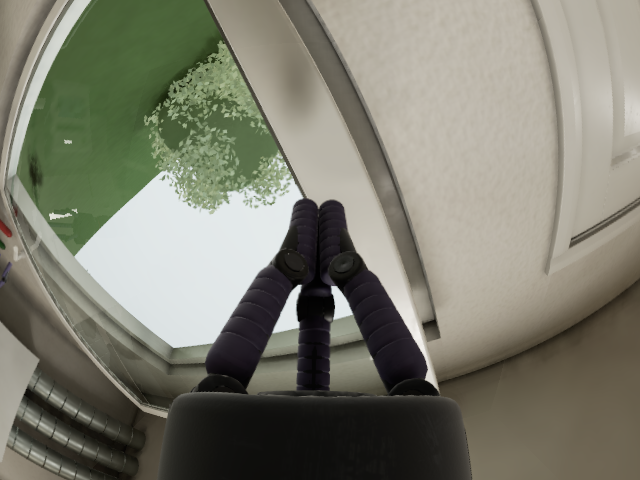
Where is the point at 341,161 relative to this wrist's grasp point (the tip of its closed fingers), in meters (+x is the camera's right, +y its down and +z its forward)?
(0.016, -0.049, 0.045)

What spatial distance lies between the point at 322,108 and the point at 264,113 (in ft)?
0.149

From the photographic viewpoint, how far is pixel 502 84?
0.191 m

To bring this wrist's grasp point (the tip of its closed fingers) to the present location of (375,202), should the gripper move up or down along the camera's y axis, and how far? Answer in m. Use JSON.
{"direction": "up", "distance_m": 0.021}

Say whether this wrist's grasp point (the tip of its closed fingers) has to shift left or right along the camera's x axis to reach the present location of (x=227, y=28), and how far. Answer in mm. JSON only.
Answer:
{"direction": "left", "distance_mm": 72}

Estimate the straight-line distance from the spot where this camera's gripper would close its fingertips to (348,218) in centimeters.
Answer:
6.7

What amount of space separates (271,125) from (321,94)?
44 millimetres

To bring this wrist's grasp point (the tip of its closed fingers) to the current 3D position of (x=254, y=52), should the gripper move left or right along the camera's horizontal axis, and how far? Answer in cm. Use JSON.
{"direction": "left", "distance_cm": 4.8}

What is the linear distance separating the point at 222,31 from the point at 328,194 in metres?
0.166

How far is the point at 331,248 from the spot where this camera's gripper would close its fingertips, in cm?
3.0

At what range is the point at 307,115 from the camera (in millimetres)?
164

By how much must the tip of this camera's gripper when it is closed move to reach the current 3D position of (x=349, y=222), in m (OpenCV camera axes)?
(0.024, -0.006, 0.064)

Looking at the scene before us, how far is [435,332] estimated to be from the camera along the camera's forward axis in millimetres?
506

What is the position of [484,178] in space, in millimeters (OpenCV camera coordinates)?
(208, -78, 265)

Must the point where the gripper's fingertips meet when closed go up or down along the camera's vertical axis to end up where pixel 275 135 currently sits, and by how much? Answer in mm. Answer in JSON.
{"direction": "up", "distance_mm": 72}

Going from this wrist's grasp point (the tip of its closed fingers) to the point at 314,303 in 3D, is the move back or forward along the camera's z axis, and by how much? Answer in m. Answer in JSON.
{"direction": "back", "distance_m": 0.025}

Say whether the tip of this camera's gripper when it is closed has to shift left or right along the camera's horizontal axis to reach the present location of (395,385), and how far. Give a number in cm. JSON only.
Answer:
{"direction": "right", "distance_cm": 2.1}

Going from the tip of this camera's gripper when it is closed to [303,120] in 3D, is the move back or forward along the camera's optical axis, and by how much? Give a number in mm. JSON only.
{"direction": "forward", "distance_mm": 36}

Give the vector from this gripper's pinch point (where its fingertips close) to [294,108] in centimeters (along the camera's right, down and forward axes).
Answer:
(-1.7, -8.7, 3.3)

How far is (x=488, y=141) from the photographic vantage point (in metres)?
0.236
